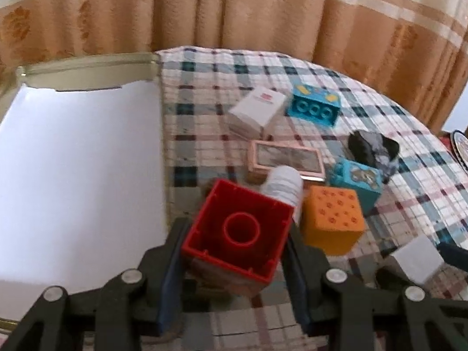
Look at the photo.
Relative to the white box at column 252, row 117, tell me if the gold tray at column 98, row 71 is right or left in the image.
Left.
For moving the white box at column 252, row 117 to the red hollow block at column 235, row 242, state the direction in the image: up or down.
Down.
hey, quick one: if someone slid the gold tray at column 98, row 71 over to the red hollow block at column 235, row 242, would it be getting closer to the camera or farther from it?
Closer.
Which way along the image's horizontal axis does the gold tray at column 98, row 71 need to go to meet the red hollow block at column 235, row 242? Reply with left or right.
Right.
Is the width of the white box at column 252, row 117 larger than 3 cm? (Y/N)
Y.
